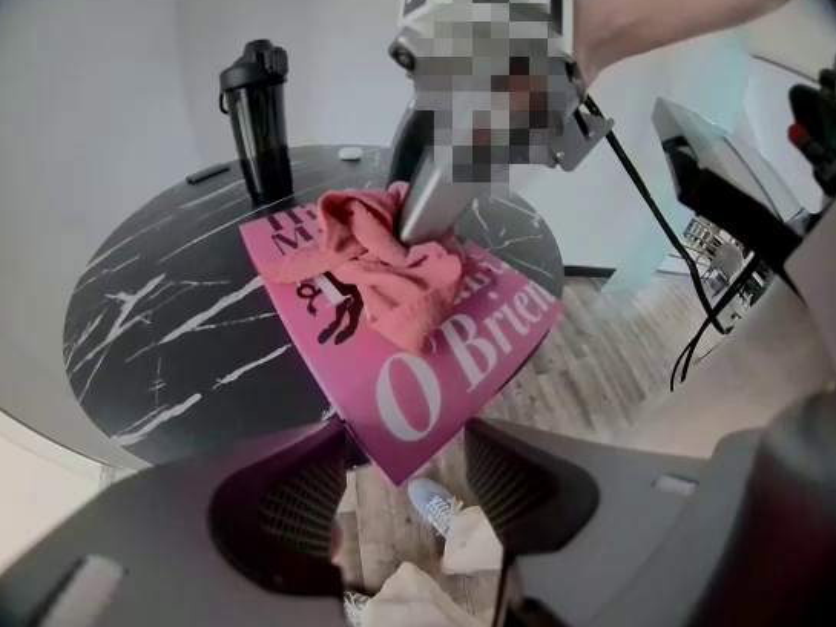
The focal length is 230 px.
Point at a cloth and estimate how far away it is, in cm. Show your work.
Pixel: (373, 270)
Opposite edges: (319, 224), (458, 295)
Span in pixels = sqrt((458 - 319)^2 + (295 - 224)^2) = 156 px
Actual span: about 8.1 cm
Depth = focal length * actual span / span in pixels = 230 * 8.1 / 156 = 11.9 cm
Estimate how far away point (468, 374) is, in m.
0.112
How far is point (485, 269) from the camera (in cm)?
16.8
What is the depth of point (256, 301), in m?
0.170
